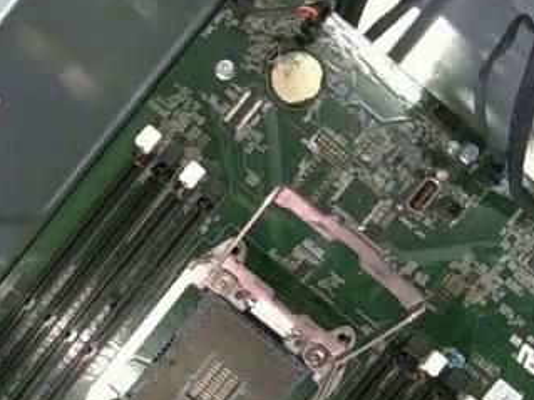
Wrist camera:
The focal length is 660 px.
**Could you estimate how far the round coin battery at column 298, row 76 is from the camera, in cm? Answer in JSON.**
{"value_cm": 25.4}

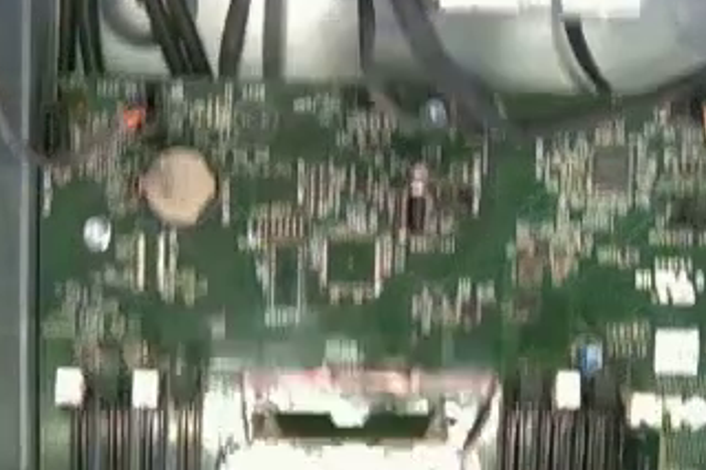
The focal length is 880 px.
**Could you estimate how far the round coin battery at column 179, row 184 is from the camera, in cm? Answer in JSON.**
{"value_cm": 24.4}

